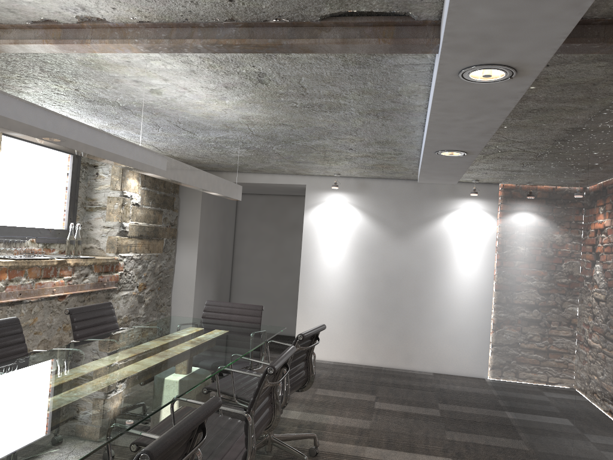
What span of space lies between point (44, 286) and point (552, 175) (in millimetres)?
3889

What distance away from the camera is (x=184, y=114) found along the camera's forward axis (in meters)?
3.58

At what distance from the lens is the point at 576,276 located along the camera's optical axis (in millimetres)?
3052

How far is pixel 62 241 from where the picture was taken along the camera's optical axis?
495 centimetres

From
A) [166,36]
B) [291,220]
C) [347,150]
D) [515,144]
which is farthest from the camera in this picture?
[291,220]

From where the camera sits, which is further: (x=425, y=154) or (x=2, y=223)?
(x=2, y=223)

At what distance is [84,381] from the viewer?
2.17m

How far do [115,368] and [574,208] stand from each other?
8.81ft

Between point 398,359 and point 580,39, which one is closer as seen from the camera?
point 580,39

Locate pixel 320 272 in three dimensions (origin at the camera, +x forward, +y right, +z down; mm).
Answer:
(6208, 165, 501)

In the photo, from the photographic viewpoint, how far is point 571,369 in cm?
302

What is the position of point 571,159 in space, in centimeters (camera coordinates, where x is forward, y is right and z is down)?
(328, 164, -43)

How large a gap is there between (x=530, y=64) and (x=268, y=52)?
95 centimetres

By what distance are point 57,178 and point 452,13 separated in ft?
14.1

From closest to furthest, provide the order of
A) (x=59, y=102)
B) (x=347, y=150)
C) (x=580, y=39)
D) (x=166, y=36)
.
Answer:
(x=580, y=39) → (x=166, y=36) → (x=59, y=102) → (x=347, y=150)

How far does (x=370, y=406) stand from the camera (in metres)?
4.50

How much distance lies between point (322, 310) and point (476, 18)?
4918 millimetres

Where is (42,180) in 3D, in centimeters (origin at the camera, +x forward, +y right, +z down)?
(467, -232, -43)

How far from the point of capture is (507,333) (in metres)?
4.89

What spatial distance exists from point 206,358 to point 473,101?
1.80 metres

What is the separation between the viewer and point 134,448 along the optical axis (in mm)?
2186

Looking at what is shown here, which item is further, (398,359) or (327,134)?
(398,359)

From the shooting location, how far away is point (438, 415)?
4.38 meters
